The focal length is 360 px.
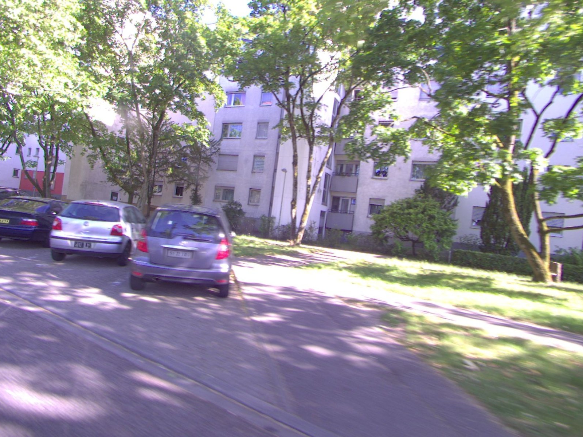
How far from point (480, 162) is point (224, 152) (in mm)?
25346

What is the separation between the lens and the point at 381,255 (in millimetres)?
19764

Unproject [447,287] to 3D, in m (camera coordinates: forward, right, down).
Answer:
(10.16, 4.42, 1.87)

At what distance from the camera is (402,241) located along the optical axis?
2533cm

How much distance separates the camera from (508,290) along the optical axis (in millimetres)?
11198

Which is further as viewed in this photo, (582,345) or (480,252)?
(480,252)

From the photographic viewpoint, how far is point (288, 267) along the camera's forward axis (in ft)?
36.1

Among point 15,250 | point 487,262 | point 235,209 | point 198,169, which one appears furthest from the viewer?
point 198,169

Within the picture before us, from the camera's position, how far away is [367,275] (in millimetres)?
11369

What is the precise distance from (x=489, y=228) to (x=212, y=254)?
59.2ft

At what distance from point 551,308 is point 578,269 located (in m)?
10.9

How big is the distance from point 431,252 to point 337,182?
992 centimetres

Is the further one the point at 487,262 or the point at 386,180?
the point at 386,180

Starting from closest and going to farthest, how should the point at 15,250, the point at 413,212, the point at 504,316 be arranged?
the point at 504,316
the point at 15,250
the point at 413,212

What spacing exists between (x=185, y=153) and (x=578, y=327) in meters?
26.9

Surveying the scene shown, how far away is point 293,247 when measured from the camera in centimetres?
1761

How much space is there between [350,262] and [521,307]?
21.5 feet

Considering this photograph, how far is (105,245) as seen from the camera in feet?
26.5

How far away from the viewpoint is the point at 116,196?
132 feet

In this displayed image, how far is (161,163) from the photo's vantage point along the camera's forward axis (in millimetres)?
30475

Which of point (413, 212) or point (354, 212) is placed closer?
point (413, 212)

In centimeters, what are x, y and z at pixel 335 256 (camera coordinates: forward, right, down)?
(1650, 201, 167)

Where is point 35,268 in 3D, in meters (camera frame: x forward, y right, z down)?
(7.14, -5.13, 0.96)
